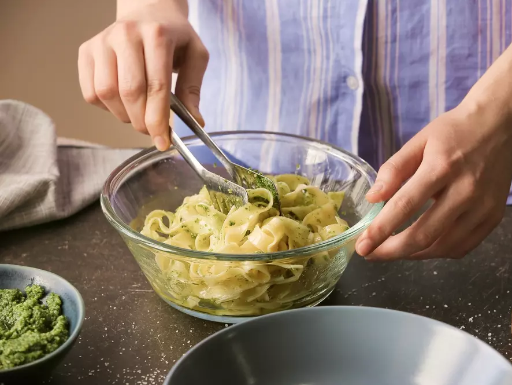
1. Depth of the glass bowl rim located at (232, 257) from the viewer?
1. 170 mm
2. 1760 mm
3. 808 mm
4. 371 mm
3
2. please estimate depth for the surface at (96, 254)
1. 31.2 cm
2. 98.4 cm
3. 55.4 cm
2
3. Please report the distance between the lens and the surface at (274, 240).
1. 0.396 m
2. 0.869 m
2
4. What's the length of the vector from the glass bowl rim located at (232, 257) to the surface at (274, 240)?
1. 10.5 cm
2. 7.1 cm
2
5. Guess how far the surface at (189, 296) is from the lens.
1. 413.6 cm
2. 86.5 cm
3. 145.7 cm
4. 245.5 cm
2
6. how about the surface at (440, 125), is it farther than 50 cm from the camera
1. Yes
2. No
1
